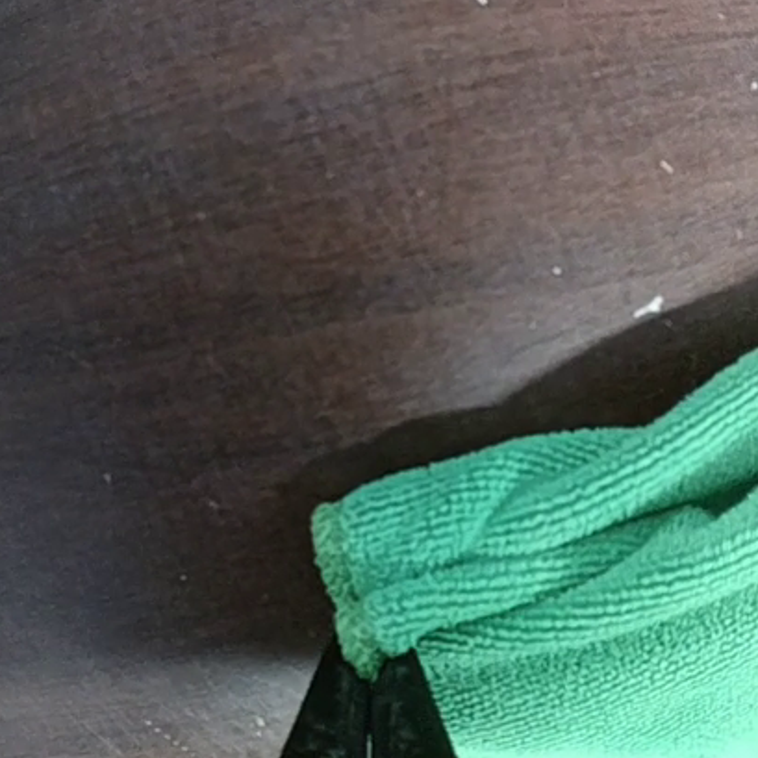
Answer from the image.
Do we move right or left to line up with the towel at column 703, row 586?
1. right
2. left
1
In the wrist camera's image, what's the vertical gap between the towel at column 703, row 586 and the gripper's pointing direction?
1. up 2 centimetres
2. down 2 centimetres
1
